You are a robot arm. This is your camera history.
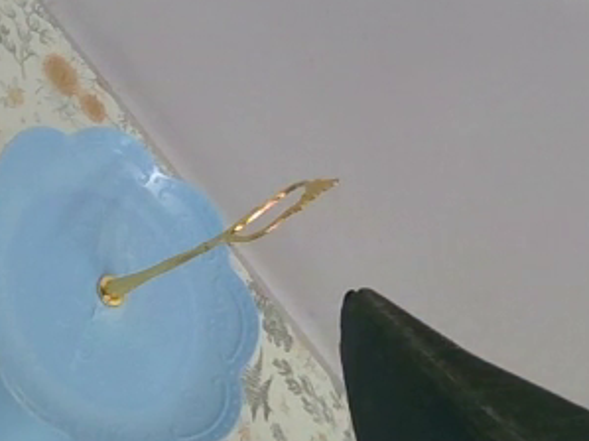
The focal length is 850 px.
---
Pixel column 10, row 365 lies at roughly 0.304 m from the camera.
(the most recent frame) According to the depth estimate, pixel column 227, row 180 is 0.817 m from the camera.
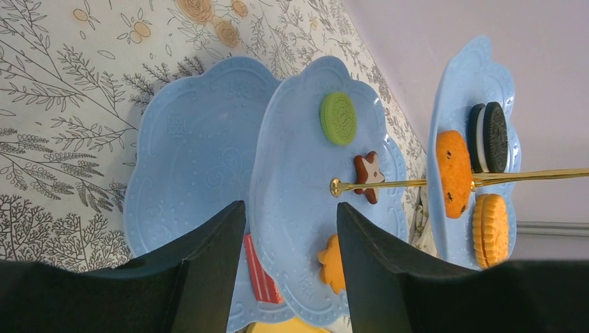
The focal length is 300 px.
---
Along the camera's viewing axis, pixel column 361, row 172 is 0.262 m out.
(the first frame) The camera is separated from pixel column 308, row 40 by 0.715 m.
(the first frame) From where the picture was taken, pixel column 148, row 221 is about 0.398 m away.
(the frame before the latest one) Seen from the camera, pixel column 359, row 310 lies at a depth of 0.142 m.
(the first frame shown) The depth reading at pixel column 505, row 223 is 0.777 m.
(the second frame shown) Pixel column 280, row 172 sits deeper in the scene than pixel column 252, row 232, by 0.030 m.
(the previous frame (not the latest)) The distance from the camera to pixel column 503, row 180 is 0.753 m.
